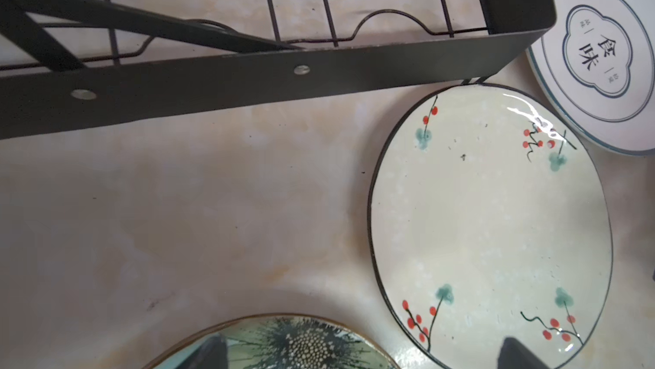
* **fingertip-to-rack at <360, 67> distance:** 5 inches.
